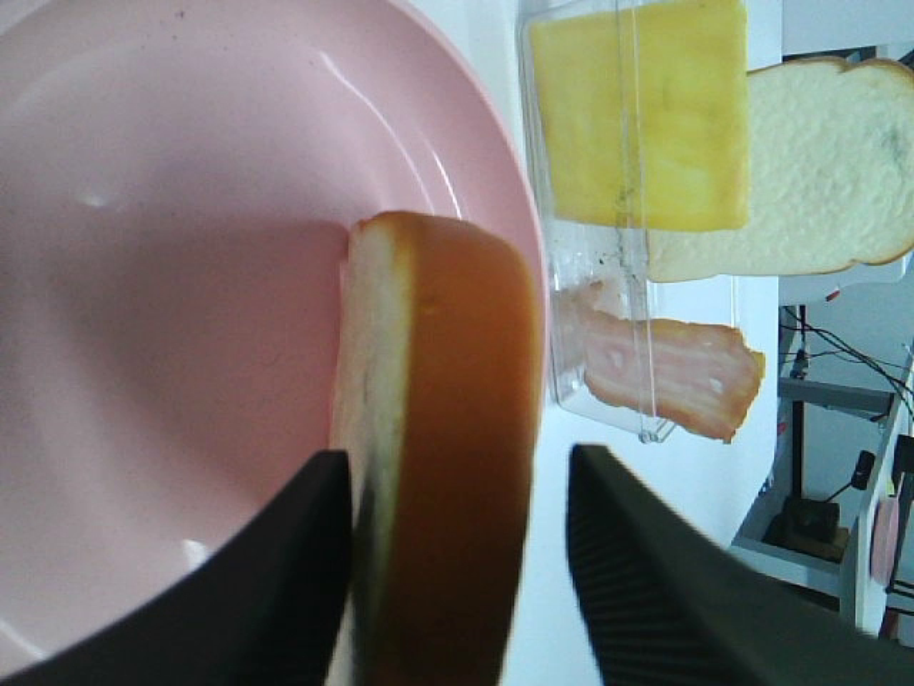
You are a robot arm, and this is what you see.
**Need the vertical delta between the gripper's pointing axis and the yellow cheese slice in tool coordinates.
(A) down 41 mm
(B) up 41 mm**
B

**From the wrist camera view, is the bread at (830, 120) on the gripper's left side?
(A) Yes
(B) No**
B

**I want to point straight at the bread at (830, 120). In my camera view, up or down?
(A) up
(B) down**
A

